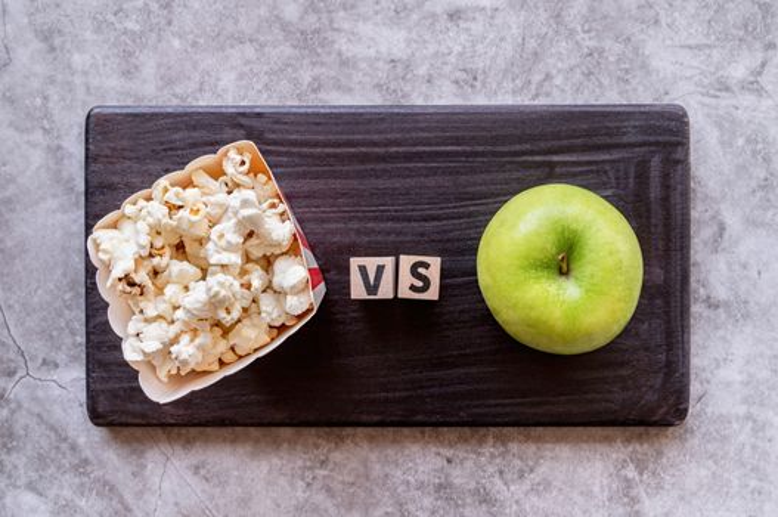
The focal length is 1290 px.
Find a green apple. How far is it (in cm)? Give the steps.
Position in the image: (560, 269)
Edges: (515, 197), (606, 343)
Span in pixels = √((606 - 515)² + (343 - 197)²) = 172 px
Physical span ≈ 7.9 cm
Distance = focal length × physical span / span in pixels = 1290 × 7.9 / 172 = 59.2 cm
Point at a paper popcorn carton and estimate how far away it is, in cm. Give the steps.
Position in the image: (126, 312)
Edges: (149, 398), (256, 146)
Span in pixels = √((256 - 149)² + (398 - 146)²) = 274 px
Physical span ≈ 12.7 cm
Distance = focal length × physical span / span in pixels = 1290 × 12.7 / 274 = 59.8 cm
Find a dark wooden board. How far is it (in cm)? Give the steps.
Position in the image: (418, 216)
Edges: (90, 265), (688, 269)
Span in pixels = √((688 - 90)² + (269 - 265)²) = 598 px
Physical span ≈ 30.3 cm
Distance = focal length × physical span / span in pixels = 1290 × 30.3 / 598 = 65.4 cm
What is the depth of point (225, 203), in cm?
58.7
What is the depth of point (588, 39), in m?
0.675
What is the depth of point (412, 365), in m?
0.656
